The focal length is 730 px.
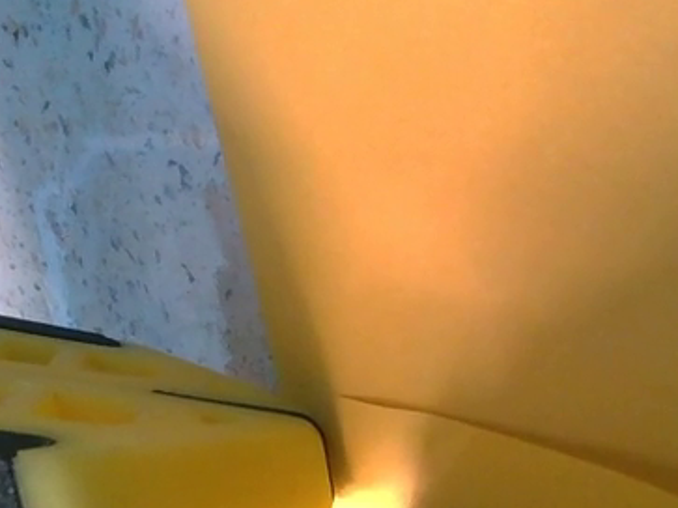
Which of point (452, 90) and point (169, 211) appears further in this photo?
point (169, 211)

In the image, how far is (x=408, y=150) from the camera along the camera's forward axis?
76mm

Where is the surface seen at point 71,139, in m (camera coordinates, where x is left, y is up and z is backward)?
(0.045, 0.019, -0.131)

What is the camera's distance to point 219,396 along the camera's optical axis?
3.73 inches

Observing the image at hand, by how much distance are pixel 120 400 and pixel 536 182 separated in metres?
0.052

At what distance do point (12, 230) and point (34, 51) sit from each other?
0.150 ft

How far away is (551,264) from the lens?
66 millimetres

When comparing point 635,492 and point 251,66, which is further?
point 251,66

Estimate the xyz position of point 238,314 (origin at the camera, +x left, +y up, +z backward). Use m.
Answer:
(0.014, -0.009, -0.107)

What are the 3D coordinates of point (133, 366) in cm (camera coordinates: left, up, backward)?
(2.8, -1.5, -10.1)

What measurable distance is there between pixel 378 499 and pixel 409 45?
5.6 cm

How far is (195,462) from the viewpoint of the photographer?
0.253 feet

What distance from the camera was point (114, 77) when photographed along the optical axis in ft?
0.380

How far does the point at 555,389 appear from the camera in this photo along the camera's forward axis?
6.8cm

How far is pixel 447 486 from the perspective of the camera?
3.23 inches

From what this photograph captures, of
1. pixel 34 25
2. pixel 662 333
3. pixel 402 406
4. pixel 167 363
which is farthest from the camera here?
pixel 34 25

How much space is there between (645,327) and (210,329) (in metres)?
0.071

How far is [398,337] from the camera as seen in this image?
83 mm

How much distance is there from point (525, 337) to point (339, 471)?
0.130ft

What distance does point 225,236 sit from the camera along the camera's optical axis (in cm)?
10.5

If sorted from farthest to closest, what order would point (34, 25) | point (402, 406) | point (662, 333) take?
point (34, 25), point (402, 406), point (662, 333)

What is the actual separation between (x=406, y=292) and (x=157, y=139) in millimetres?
50
